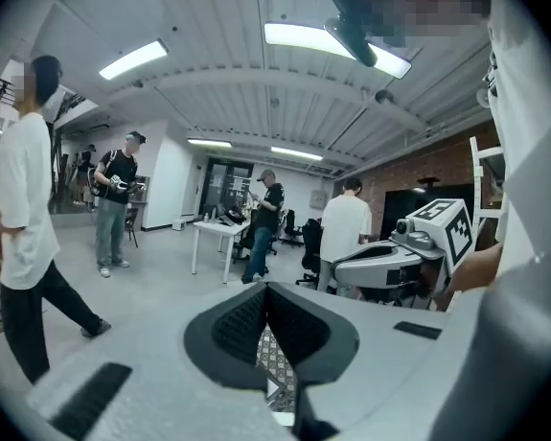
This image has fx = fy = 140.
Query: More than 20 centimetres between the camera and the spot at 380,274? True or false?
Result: false
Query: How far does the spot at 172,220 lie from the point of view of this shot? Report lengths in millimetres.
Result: Looks like 3454 millimetres.
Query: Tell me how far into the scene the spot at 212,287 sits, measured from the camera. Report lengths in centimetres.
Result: That's 168 centimetres.
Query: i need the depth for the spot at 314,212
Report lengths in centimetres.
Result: 459 centimetres or so.
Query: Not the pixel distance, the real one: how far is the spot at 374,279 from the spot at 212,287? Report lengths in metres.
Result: They're about 1.97 metres apart.
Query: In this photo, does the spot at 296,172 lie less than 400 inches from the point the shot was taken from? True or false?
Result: true
